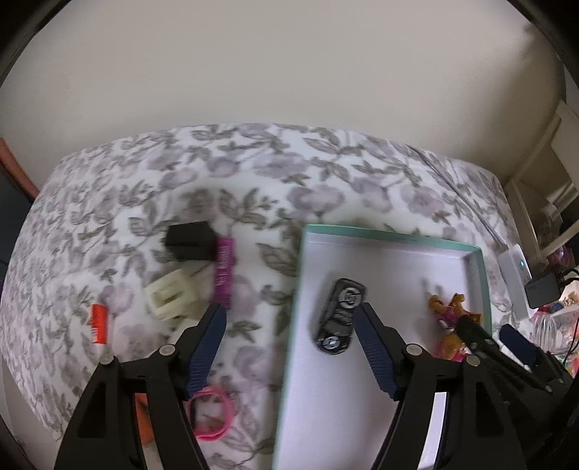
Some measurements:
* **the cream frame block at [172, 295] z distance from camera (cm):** 20
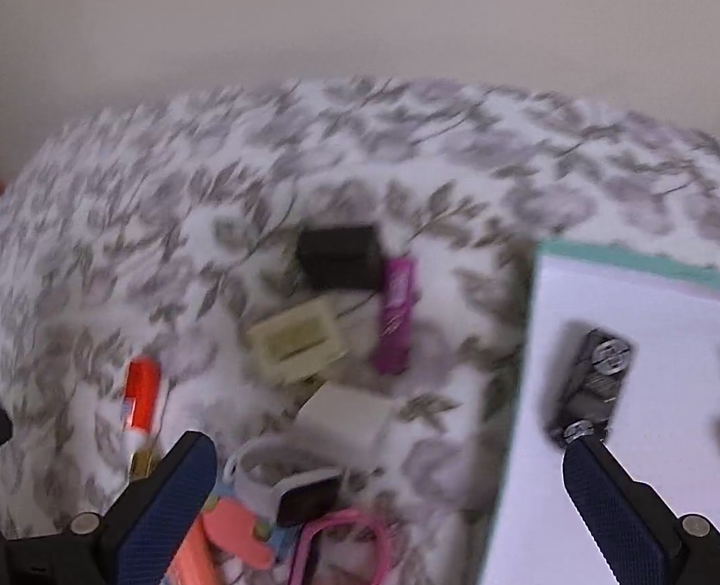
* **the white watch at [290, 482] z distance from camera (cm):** 18
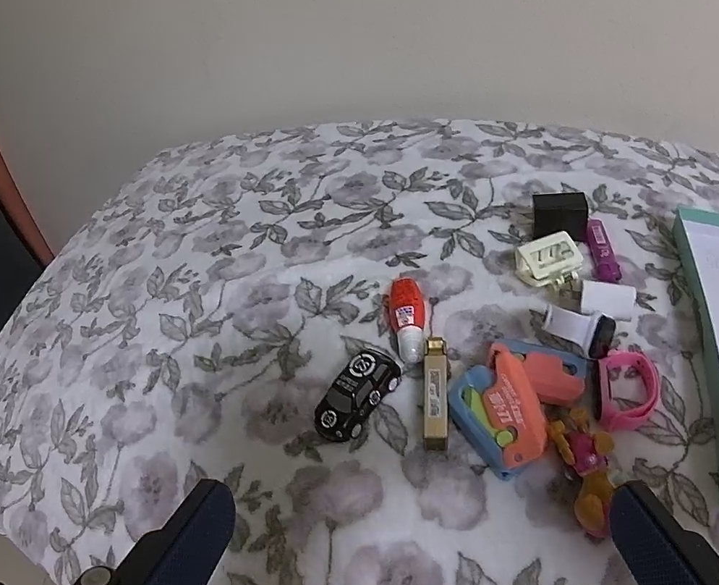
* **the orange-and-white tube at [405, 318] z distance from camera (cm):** 34
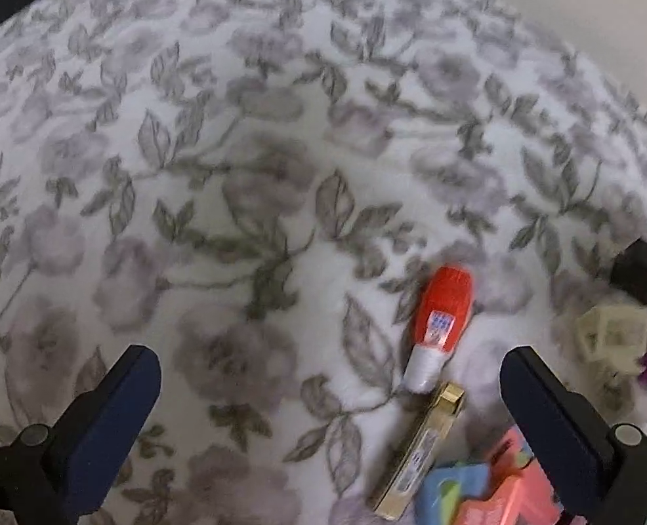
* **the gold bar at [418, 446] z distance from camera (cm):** 19
